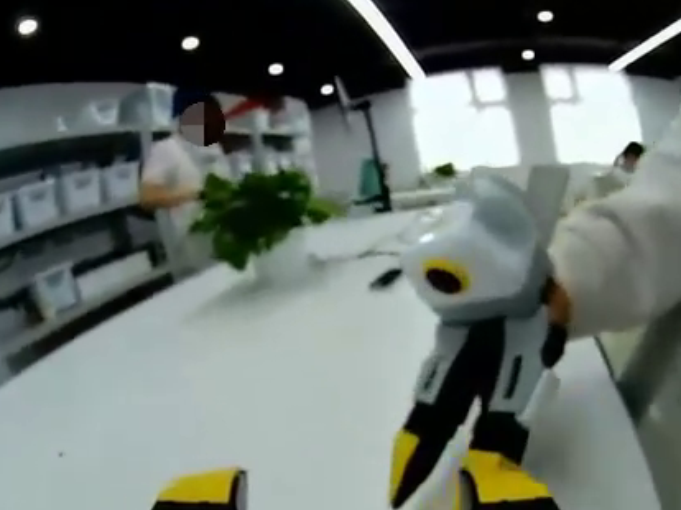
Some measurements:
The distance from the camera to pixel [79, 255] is 2.15m.
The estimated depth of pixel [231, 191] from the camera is 0.81m.
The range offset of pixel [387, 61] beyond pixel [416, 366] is 4.14m.
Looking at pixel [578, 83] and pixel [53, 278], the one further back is pixel [578, 83].
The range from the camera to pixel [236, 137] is 3.51m.
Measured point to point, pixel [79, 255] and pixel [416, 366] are 2.75m apart.
